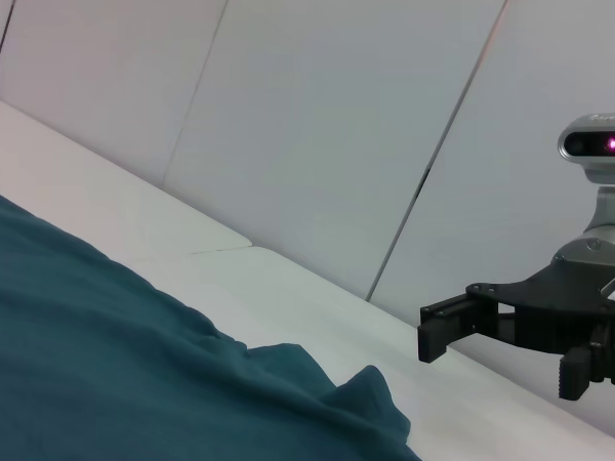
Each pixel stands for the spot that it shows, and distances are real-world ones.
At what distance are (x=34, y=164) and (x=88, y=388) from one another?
1.758ft

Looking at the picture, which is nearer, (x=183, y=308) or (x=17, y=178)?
(x=183, y=308)

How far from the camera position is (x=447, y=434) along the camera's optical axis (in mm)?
593

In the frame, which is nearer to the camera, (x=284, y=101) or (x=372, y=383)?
(x=372, y=383)

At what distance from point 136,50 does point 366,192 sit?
1.485 ft

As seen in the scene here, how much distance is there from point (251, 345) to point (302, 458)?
0.177 metres

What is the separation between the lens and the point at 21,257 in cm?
56.6

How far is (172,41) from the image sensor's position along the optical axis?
100.6 centimetres

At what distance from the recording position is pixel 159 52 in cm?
101.7

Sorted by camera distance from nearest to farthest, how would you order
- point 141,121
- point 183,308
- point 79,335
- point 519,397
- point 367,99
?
point 79,335 → point 183,308 → point 519,397 → point 367,99 → point 141,121

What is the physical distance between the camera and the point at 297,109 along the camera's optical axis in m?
0.937

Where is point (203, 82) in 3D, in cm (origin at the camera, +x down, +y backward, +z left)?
(-23.4, -99.2, 16.4)

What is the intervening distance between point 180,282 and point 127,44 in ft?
1.749

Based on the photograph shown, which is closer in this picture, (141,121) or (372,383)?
(372,383)

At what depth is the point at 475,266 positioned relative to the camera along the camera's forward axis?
0.854 metres

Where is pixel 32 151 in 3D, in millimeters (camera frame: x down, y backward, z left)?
(-116, -918, 400)

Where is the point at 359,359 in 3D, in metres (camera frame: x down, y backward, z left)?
(0.141, -0.684, -0.057)

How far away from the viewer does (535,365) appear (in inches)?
32.81

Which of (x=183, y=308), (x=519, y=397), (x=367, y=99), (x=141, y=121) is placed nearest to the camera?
(x=183, y=308)

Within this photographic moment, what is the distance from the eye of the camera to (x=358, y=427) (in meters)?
0.477

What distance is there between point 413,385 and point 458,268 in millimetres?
239

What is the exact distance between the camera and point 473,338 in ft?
2.817

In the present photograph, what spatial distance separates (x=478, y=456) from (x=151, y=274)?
372 mm
